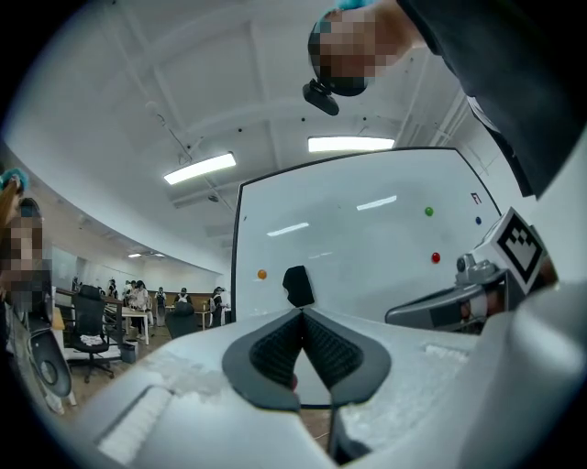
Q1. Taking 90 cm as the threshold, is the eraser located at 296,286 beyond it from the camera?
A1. nope

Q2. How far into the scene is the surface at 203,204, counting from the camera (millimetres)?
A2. 2919 mm

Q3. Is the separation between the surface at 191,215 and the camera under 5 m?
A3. yep

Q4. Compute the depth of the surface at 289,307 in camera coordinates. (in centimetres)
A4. 37.2 cm

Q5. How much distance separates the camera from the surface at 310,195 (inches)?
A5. 19.4 in

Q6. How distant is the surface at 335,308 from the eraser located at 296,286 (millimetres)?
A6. 120 mm

